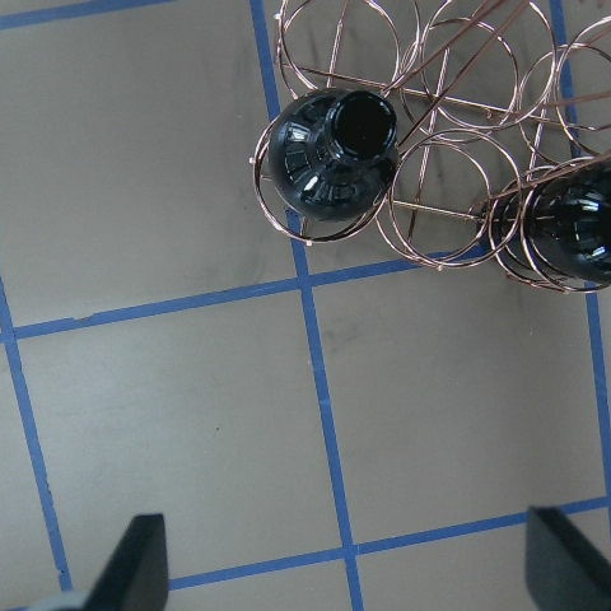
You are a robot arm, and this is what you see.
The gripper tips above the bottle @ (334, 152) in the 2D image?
No.
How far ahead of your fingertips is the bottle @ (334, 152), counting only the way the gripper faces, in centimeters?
Approx. 8.2 centimeters.
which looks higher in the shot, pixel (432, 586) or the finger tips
The finger tips.
